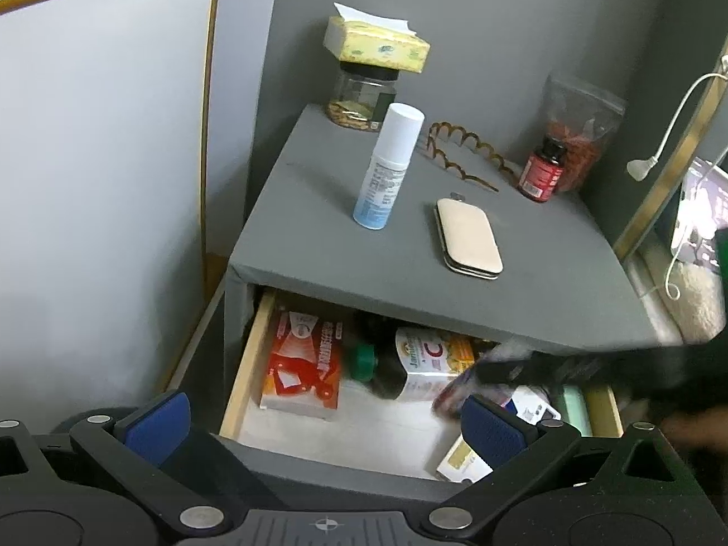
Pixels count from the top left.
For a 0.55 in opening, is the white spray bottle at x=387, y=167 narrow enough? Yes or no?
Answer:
No.
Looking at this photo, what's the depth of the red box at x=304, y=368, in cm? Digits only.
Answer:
42.3
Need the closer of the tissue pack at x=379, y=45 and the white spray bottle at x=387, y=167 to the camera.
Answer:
white spray bottle
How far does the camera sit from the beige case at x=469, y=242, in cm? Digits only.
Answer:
42.2
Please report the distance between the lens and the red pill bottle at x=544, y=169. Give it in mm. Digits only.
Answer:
510
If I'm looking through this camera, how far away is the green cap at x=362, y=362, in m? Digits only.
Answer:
0.433
